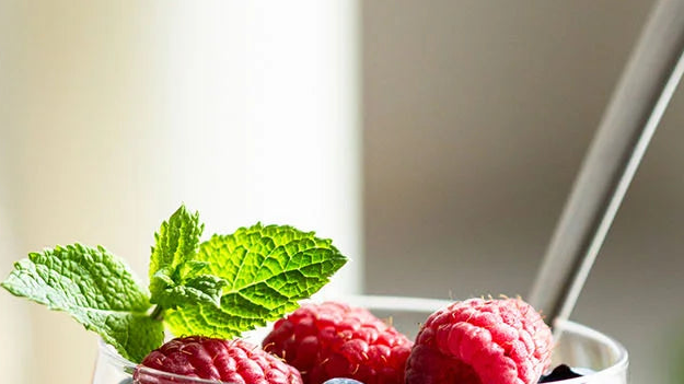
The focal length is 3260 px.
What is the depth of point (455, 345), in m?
0.383
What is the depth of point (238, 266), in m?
0.405
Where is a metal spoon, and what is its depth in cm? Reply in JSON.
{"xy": [645, 97], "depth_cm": 42.3}
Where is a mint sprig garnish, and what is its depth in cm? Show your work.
Pixel: (182, 283)
Opposite edges: (7, 290), (343, 266)
Span in the image = √((343 − 7)² + (290 − 266)²) = 337 px
Actual span ≈ 4.2 cm
Distance from the camera = focal length × actual span / span in the image = 3260 × 4.2 / 337 = 40.6 cm
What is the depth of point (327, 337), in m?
0.398
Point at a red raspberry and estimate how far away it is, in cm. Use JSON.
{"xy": [229, 369], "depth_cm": 38.9}
